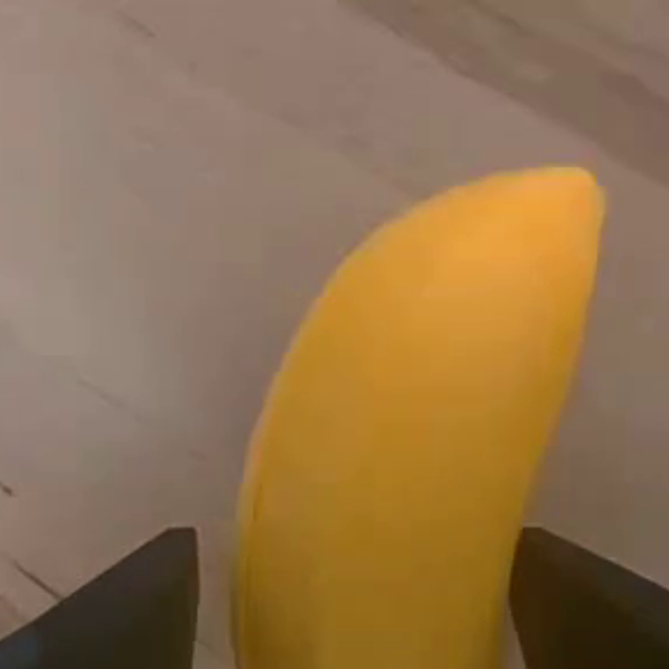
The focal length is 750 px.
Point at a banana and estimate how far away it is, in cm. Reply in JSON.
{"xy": [426, 372], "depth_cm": 10.2}
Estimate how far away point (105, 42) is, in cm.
11.8
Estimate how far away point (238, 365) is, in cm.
11.8
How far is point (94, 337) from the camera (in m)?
0.12
